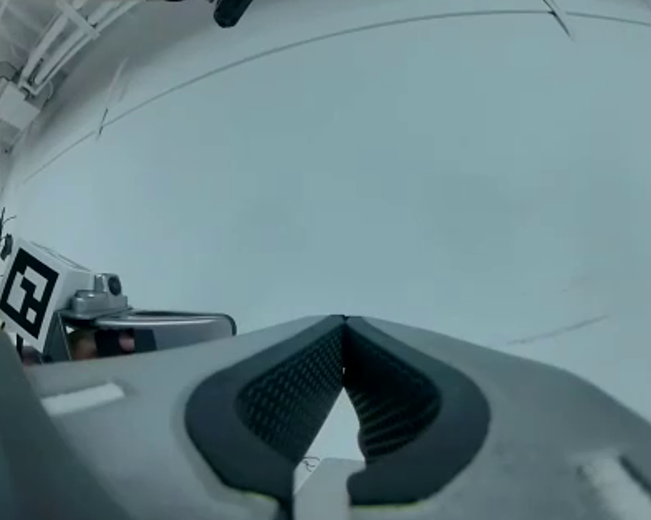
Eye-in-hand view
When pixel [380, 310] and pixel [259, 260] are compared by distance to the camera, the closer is pixel [380, 310].
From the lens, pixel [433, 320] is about 22.9 inches away.
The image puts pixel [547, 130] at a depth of 19.3 inches.
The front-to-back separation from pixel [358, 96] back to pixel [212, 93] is 8.4 inches.
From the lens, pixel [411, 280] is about 23.7 inches away.
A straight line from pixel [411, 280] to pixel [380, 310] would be 4.2 inches long.
